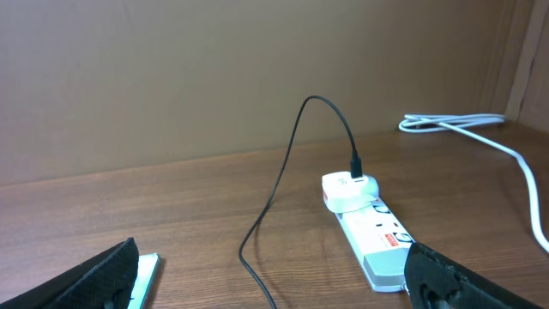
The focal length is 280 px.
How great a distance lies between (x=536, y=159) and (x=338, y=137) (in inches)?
13.42

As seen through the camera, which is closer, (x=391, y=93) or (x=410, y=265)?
(x=410, y=265)

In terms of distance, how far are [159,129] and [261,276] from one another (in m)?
0.425

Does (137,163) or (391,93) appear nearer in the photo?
(391,93)

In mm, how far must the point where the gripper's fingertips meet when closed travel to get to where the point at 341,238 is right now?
284

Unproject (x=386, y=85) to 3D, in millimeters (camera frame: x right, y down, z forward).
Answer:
(245, -146, 593)

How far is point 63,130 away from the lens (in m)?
0.605

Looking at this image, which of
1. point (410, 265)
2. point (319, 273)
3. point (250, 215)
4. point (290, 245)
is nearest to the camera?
point (410, 265)

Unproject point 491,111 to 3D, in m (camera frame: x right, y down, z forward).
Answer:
(0.498, -0.096, 0.623)

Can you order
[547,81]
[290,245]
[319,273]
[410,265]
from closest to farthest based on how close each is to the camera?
[410,265]
[319,273]
[290,245]
[547,81]

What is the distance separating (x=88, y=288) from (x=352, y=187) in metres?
0.321

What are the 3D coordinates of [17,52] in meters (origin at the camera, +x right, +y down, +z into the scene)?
(-0.492, -0.195, 0.535)

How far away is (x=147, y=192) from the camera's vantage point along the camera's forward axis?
1.745 feet

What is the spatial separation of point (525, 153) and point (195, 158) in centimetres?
63.8

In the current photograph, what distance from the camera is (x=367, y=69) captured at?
577 mm

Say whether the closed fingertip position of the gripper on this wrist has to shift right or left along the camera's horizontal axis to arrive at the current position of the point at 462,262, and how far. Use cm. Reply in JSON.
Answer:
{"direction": "right", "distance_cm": 20.6}

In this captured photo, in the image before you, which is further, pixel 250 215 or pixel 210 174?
pixel 210 174

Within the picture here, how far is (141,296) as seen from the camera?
0.308 metres

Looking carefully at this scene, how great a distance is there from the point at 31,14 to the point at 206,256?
549 mm

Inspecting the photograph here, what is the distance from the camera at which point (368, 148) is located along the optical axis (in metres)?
0.568

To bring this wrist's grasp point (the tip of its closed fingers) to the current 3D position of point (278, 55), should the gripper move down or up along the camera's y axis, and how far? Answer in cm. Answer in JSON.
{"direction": "up", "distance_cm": 23.2}

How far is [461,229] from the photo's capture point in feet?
1.115

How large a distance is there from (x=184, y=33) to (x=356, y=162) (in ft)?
1.338

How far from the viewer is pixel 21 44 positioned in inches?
20.82

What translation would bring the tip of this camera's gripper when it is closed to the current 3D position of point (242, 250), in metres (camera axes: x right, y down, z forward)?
(-0.038, 0.090, 0.265)

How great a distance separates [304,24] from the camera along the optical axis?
0.536 metres

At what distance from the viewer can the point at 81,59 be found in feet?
1.787
